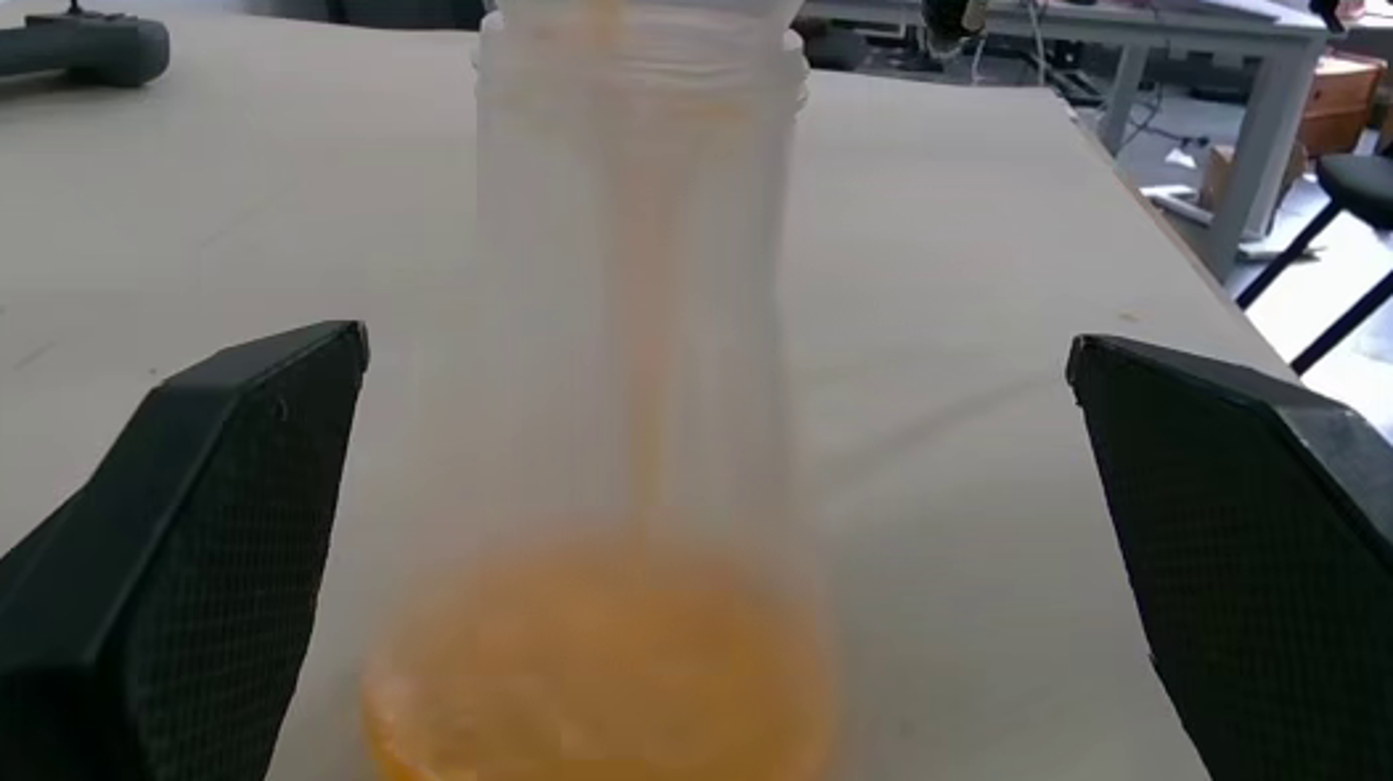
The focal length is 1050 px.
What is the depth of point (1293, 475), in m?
0.068
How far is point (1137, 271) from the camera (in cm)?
44.2
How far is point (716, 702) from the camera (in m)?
0.203
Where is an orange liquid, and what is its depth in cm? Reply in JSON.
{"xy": [602, 710], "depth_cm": 19.9}
